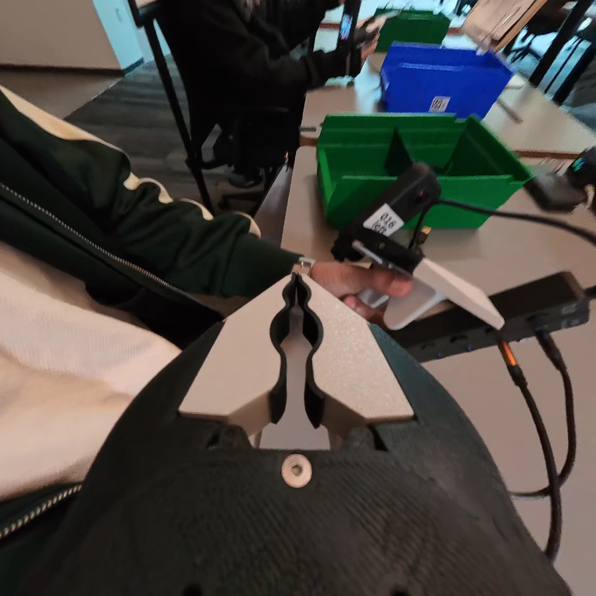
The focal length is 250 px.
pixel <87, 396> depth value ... 19.5 cm.
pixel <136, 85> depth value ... 281.3 cm.
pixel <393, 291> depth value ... 20.3 cm.
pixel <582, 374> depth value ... 30.0 cm.
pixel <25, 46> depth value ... 278.7 cm.
